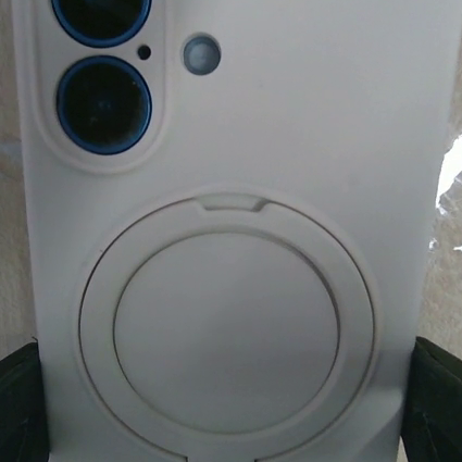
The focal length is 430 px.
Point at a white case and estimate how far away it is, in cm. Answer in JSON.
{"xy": [239, 169], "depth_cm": 7.1}
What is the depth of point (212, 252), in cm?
7.4
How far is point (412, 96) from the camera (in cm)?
6.8
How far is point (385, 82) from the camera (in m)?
0.07
